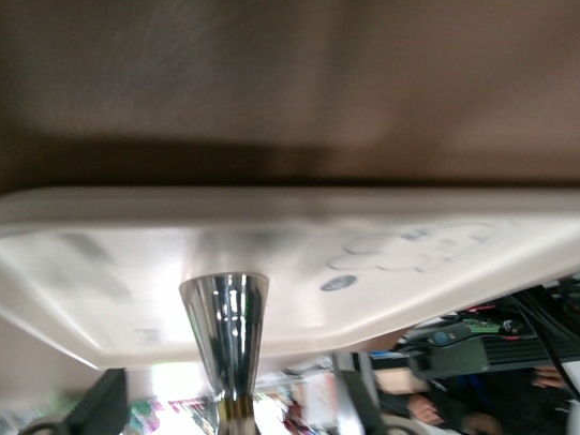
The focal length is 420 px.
Give me the depth of the shiny metal jigger at pixel (225, 302). Answer in centimeters.
=> 16.8 cm
Work out how far left or right the shiny metal jigger at pixel (225, 302) is from the claw. Answer in centimeters.
=> 0.3 cm left
Using the camera on the wrist, should the hand be nudged up or down to point right at the shiny metal jigger at pixel (225, 302)?
=> up
